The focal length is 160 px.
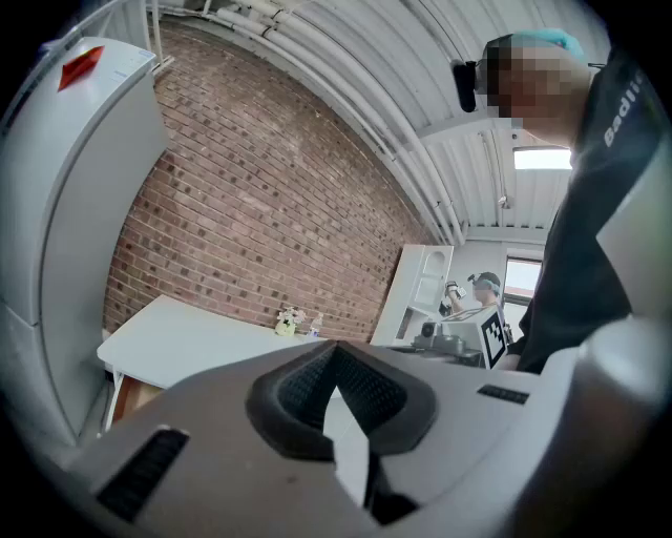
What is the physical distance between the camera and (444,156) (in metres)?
1.449

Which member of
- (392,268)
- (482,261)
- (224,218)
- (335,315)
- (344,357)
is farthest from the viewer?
(482,261)

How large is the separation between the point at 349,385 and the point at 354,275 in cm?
131.6

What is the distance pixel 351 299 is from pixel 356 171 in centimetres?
115.6

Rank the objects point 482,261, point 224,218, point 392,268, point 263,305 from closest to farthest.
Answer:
point 224,218 < point 263,305 < point 392,268 < point 482,261

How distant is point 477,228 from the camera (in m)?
2.292

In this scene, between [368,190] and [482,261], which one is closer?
[368,190]

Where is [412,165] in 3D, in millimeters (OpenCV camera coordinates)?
(770, -1034, 1366)

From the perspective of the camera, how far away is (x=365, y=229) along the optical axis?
1420mm

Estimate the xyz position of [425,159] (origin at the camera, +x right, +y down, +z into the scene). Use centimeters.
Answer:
(85.4, -103.2, 122.8)

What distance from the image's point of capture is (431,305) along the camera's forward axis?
130.9cm

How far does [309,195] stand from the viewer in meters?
1.045

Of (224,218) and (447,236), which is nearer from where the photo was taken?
(224,218)

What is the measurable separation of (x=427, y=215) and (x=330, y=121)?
179.0 centimetres

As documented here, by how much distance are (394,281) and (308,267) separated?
101.4 centimetres

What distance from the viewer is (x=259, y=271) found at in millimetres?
910

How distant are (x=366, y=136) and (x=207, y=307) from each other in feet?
6.297

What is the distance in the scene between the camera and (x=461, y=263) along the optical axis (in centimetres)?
235.3

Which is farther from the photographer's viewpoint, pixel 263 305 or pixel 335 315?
pixel 335 315

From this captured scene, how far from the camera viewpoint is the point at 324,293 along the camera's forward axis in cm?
122.6

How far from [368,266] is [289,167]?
1.064 metres

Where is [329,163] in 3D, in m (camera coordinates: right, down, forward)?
(-0.058, -0.805, 1.104)

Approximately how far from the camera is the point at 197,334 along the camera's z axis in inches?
20.05
